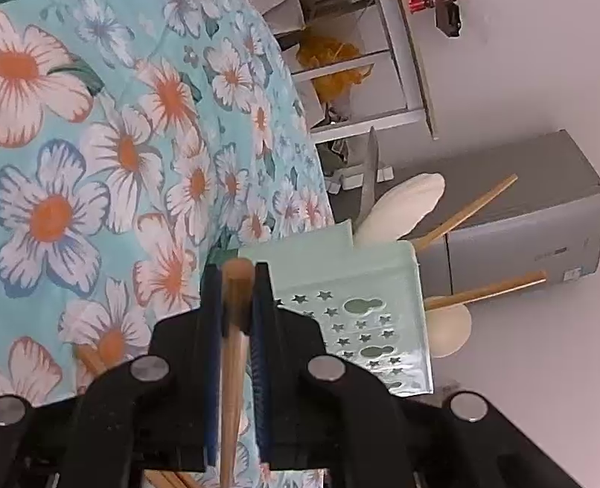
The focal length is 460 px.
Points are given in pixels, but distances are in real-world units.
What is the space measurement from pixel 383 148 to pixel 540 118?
0.943 meters

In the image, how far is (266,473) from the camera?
34.8cm

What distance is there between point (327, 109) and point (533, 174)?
1122 mm

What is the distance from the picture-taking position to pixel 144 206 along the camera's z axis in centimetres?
21.7

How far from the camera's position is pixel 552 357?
6.788ft

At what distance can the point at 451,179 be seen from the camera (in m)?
2.289

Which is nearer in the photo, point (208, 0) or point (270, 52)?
point (208, 0)

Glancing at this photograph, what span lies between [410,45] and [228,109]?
0.728 metres

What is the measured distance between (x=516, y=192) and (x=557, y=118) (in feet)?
2.032

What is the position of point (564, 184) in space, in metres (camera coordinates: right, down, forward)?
(1.327, -0.236, 1.995)

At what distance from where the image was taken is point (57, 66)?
0.531ft

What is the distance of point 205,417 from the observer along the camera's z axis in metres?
0.076

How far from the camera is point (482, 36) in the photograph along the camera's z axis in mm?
1997

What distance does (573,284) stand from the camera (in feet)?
7.552

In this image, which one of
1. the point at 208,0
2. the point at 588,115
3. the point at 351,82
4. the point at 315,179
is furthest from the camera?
the point at 588,115

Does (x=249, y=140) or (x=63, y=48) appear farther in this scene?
(x=249, y=140)

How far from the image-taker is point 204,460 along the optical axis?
7.4cm

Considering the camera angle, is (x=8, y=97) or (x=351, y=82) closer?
(x=8, y=97)

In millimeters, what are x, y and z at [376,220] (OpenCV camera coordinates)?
(50, -15, 297)

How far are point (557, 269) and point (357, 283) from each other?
231.0 centimetres

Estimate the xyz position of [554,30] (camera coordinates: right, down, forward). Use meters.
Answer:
(1.374, -1.020, 1.930)

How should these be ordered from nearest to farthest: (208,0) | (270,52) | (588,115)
(208,0), (270,52), (588,115)

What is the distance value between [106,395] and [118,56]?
0.674 feet
